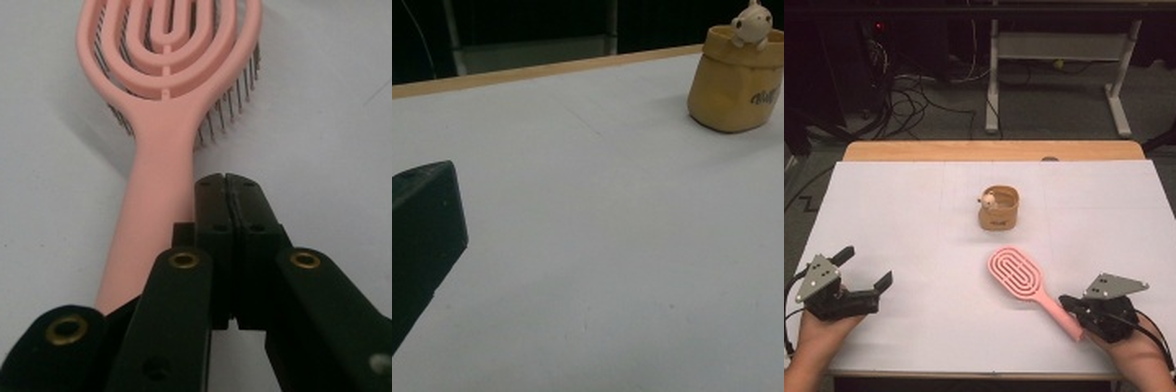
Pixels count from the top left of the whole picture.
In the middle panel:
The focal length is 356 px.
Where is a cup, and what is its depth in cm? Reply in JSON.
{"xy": [739, 77], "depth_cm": 29.1}
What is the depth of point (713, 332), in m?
0.16
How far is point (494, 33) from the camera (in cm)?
154.0
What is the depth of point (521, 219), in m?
0.21
